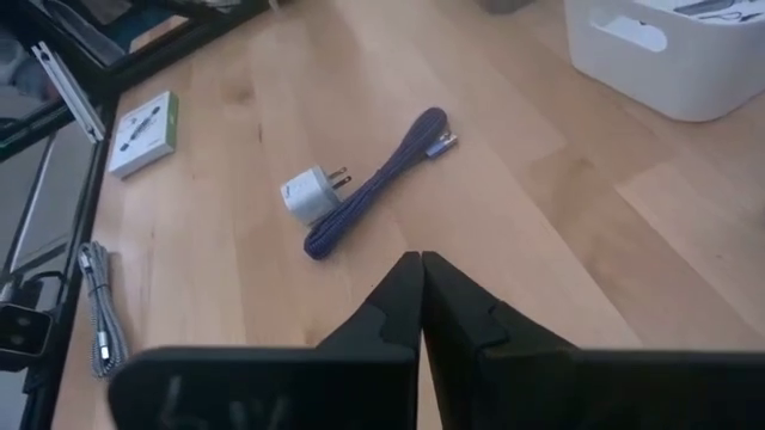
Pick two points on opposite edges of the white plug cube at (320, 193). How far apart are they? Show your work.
True size ≈ 3.9 cm
Edge pixels: (303, 171), (332, 209)
Apparent size = sqrt((332 - 303)^2 + (209 - 171)^2) = 48 px
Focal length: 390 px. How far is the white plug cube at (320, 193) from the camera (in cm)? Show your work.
Depth = focal length * true size / apparent size = 390 * 3.9 / 48 = 31.7 cm
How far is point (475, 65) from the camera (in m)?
0.37
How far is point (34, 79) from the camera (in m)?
0.58
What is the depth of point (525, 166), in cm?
28.8
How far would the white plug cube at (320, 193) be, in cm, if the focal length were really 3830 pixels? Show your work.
Depth = focal length * true size / apparent size = 3830 * 3.9 / 48 = 311.2 cm
